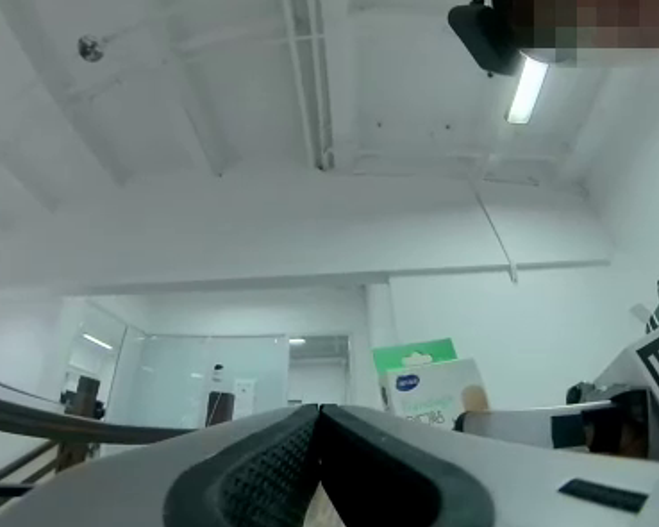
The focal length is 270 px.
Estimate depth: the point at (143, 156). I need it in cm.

297.5 cm

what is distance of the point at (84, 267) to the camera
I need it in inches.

103.1 in

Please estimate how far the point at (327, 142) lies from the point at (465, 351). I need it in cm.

244.7 cm

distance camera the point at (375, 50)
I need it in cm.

214.3 cm

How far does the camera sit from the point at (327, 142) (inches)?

110.1 in

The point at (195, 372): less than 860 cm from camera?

yes

